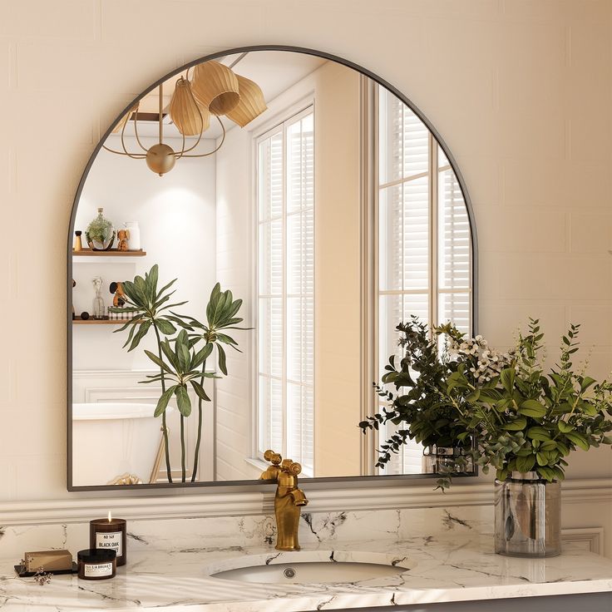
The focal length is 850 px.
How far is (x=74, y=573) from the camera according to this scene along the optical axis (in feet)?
5.71

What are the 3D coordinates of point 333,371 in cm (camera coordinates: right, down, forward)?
(6, 15, 201)

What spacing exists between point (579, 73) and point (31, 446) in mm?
1630

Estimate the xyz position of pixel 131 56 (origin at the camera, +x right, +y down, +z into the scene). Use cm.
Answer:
(-40, -57, 195)

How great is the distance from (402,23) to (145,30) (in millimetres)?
624

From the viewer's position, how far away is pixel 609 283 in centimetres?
221

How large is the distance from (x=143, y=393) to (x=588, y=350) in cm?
113

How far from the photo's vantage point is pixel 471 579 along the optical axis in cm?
171

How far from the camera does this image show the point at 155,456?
192cm

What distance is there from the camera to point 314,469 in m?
2.00

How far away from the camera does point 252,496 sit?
1979mm

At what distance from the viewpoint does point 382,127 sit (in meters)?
2.05

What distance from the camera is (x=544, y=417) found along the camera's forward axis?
1.86m

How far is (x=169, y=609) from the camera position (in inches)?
60.0

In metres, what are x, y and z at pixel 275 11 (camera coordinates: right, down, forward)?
(-0.07, -0.70, 2.03)

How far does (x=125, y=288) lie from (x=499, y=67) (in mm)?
1080

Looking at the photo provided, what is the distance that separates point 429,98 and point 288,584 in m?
1.20

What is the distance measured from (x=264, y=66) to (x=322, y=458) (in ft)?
3.05
